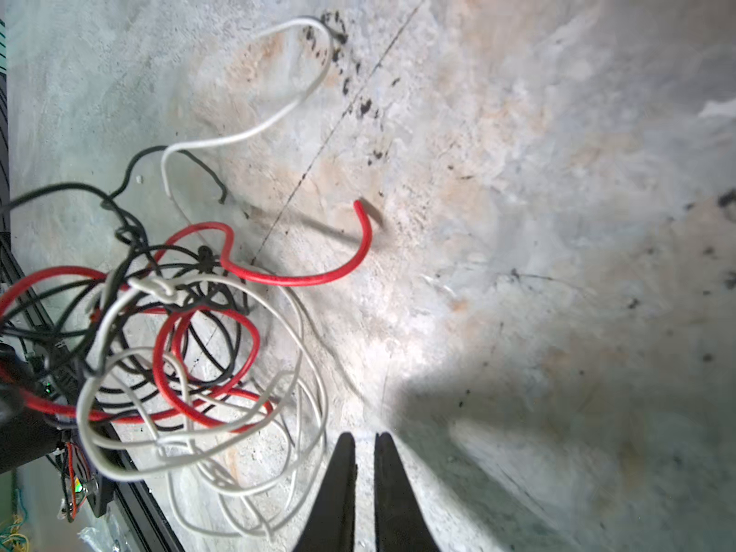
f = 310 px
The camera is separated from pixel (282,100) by 120 millimeters.
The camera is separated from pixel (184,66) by 153 millimeters.
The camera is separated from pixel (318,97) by 110 millimeters.
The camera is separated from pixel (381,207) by 101 millimeters.
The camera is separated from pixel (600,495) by 77 millimeters.
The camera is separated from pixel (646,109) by 65 millimeters.
